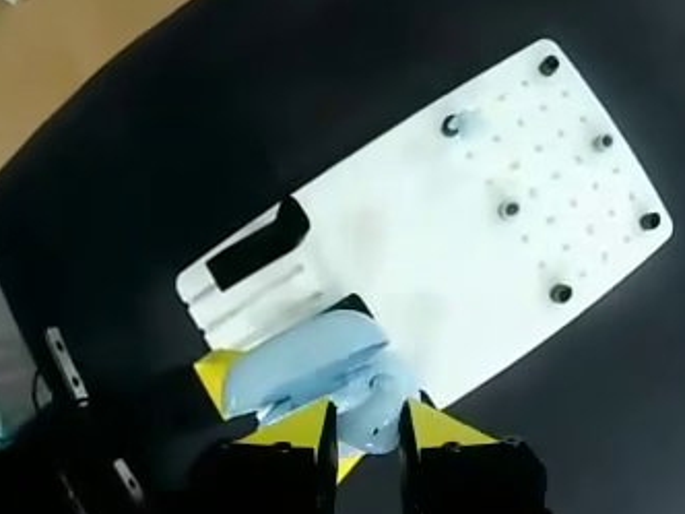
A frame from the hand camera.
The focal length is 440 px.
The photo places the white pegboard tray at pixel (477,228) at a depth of 10.0 inches.
